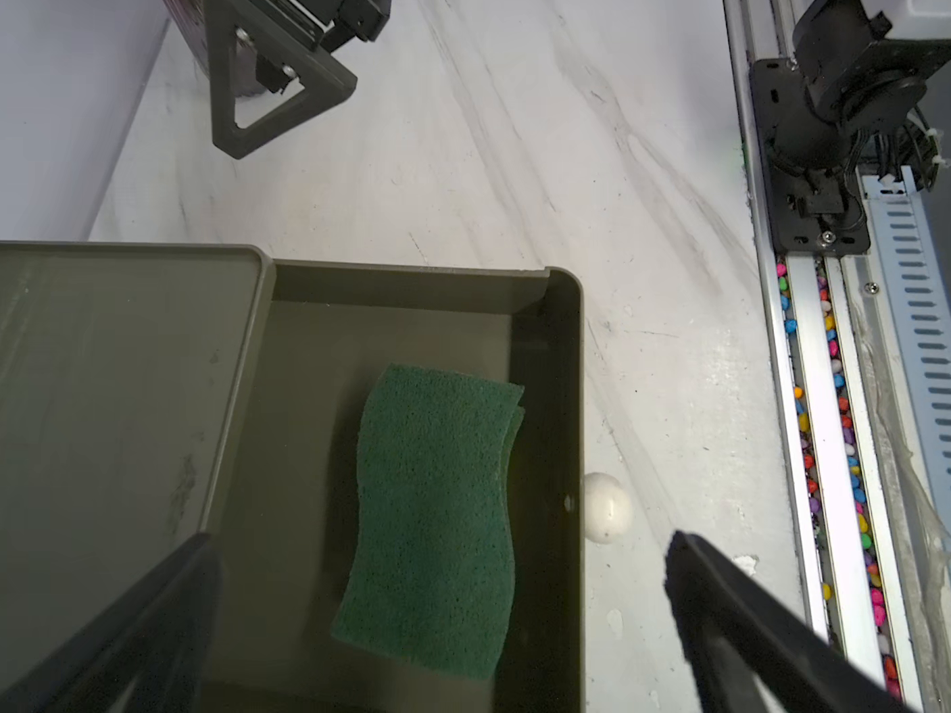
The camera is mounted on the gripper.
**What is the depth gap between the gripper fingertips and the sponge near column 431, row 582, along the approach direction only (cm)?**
Roughly 5.6 cm.

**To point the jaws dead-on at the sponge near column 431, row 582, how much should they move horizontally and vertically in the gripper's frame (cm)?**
0.8 cm left and 9.2 cm down.

